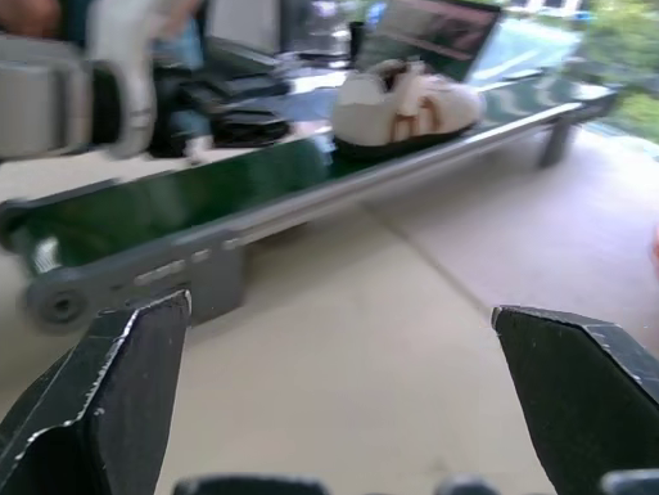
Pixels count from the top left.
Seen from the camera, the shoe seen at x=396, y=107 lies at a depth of 0.362 m.
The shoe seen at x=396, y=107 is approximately 0.067 m in width.
